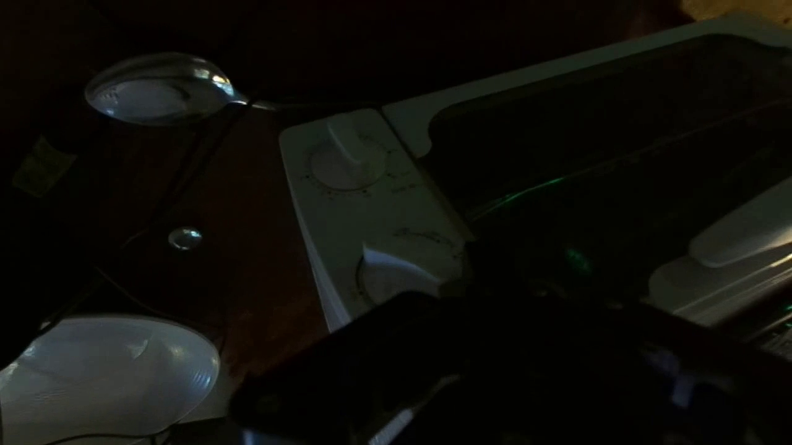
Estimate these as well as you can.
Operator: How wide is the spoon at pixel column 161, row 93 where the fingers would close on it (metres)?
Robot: 0.037 m
